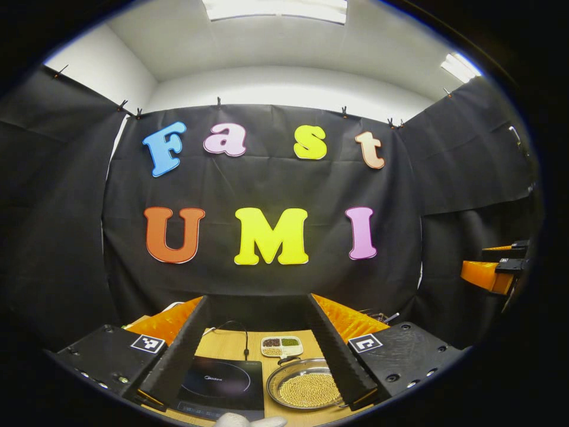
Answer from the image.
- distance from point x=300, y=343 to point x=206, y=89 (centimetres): 180.9
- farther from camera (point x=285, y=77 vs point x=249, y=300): point x=285, y=77
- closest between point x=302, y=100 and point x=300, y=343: point x=300, y=343
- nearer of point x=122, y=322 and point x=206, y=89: point x=122, y=322
